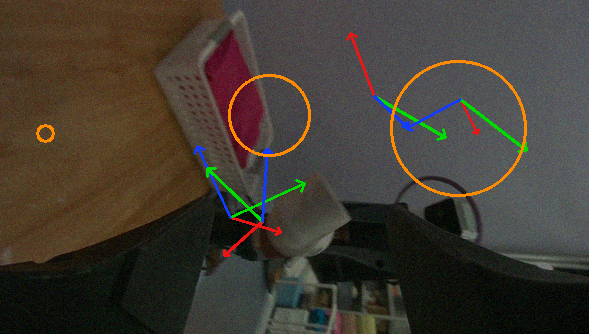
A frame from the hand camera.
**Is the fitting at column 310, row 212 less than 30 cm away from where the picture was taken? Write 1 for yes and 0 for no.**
1

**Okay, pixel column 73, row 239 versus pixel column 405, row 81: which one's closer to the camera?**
Pixel column 73, row 239 is nearer.

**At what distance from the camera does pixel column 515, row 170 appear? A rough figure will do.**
Looks like 73 cm.

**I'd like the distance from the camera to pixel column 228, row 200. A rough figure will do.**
I'd estimate 67 cm.

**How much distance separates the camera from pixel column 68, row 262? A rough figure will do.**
Approximately 7 cm.

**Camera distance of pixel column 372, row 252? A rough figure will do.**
The depth is 28 cm.

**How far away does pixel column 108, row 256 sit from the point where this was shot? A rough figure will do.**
Depth: 8 cm.

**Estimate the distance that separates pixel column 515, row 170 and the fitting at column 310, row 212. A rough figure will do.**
Straight line: 77 cm.

